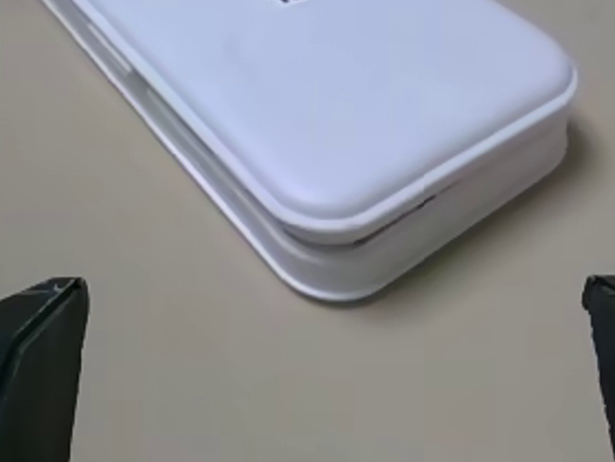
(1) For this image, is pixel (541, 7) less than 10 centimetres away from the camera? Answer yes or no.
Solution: no
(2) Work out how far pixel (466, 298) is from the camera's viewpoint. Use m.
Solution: 0.203
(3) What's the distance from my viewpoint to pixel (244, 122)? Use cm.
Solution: 20.7
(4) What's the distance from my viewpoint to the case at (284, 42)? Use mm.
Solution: 224
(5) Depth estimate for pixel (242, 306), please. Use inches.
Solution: 8.2
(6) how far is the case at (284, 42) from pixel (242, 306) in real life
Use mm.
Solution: 69
